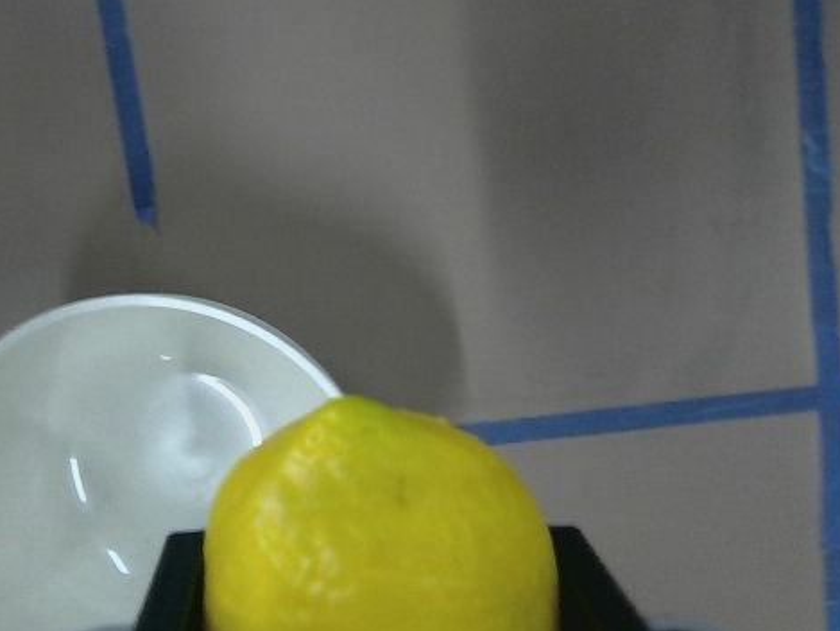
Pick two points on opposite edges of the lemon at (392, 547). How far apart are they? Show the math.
Real span ≈ 5.6 cm
Opposite edges: (205, 547), (550, 547)
Span in the image = 550 - 205 = 345 px
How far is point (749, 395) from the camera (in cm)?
31.5
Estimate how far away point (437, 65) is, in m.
0.30
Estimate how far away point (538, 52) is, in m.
0.30
